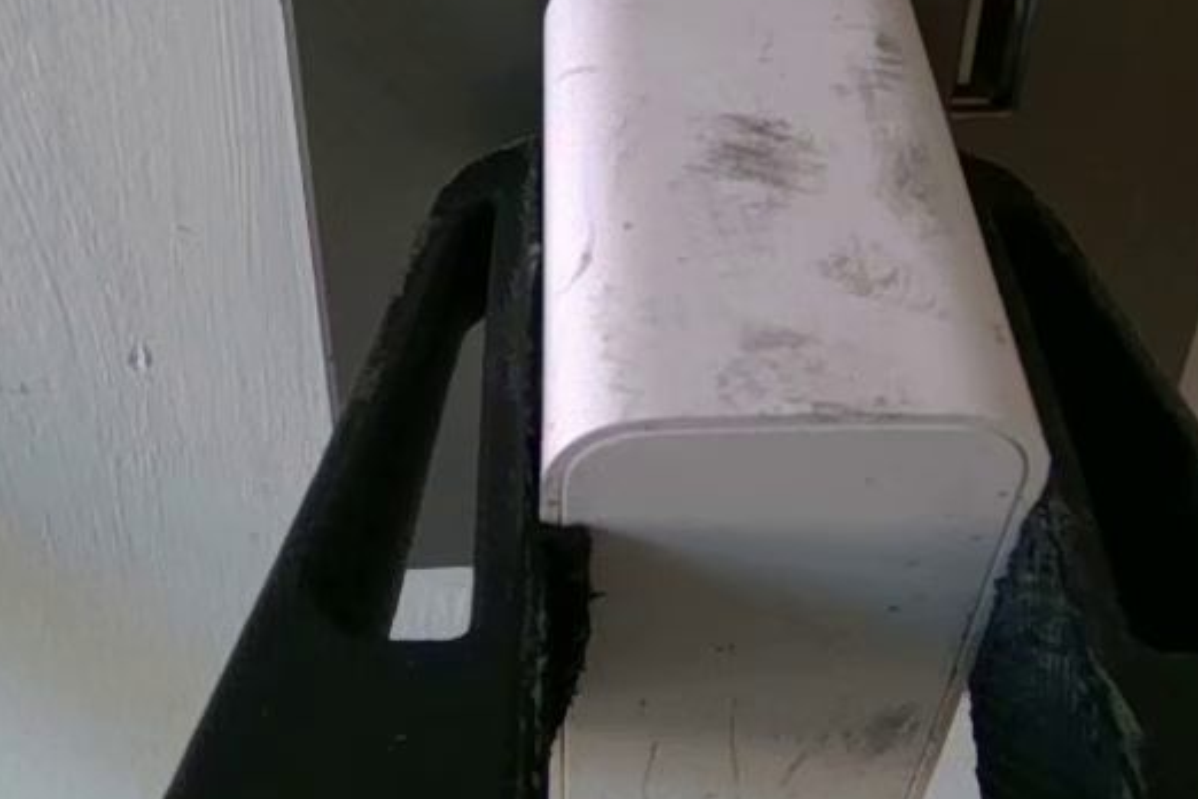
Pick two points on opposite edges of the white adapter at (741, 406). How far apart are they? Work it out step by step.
Real span ≈ 3.0 cm
Edges: (542, 406), (1033, 406)
Span in the image = 1033 - 542 = 491 px
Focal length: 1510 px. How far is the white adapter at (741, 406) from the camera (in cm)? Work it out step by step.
Depth = focal length × real span / span in the image = 1510 × 3.0 / 491 = 9.2 cm
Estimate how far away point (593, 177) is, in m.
0.103
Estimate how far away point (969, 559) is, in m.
0.096
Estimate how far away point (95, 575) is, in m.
0.169
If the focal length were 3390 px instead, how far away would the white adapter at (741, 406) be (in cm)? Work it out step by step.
Depth = focal length × real span / span in the image = 3390 × 3.0 / 491 = 20.7 cm
